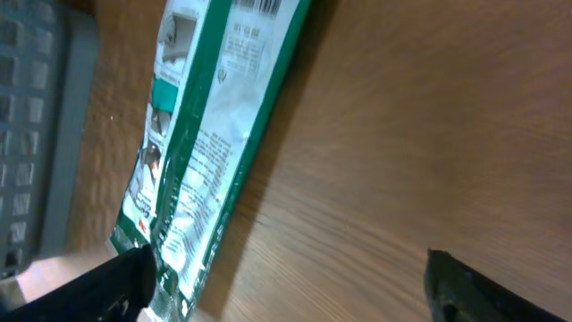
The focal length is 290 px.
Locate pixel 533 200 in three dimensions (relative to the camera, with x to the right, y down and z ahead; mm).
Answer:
(97, 16, 112)

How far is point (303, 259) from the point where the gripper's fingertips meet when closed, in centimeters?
8.1

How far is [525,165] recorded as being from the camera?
113 mm

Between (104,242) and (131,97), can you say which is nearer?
(131,97)

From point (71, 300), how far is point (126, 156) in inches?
10.17

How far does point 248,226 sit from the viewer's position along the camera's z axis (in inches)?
7.75

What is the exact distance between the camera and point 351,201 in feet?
0.51

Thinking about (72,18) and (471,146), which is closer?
(471,146)

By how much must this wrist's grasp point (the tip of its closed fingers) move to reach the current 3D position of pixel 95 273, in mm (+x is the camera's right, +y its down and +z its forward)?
(-48, -6, -22)

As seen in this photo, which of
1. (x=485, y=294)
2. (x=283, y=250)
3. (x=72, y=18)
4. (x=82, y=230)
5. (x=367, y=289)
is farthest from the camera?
(x=82, y=230)

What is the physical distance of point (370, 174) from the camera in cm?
14.9

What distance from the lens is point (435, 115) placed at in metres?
0.13

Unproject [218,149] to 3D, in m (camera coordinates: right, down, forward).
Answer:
(-0.042, -0.007, 0.189)

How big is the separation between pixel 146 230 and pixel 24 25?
0.768 feet

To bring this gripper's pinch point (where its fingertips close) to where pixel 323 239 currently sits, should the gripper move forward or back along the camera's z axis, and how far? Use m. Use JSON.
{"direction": "forward", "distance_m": 0.069}

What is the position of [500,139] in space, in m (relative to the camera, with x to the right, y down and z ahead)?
(0.089, -0.009, 0.118)

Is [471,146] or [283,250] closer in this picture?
[471,146]

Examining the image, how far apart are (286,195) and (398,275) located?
0.246 feet

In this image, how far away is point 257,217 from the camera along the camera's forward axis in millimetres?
192

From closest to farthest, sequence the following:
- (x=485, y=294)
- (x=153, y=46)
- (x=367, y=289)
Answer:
(x=485, y=294) → (x=367, y=289) → (x=153, y=46)

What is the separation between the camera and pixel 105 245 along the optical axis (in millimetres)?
316

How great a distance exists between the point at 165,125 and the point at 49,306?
0.568ft

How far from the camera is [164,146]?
220 millimetres

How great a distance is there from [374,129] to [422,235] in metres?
0.06

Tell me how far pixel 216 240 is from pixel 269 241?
0.04 meters

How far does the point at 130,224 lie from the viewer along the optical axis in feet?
0.86

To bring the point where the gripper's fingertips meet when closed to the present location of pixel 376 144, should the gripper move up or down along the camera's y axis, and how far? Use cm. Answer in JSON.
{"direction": "up", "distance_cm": 4.3}
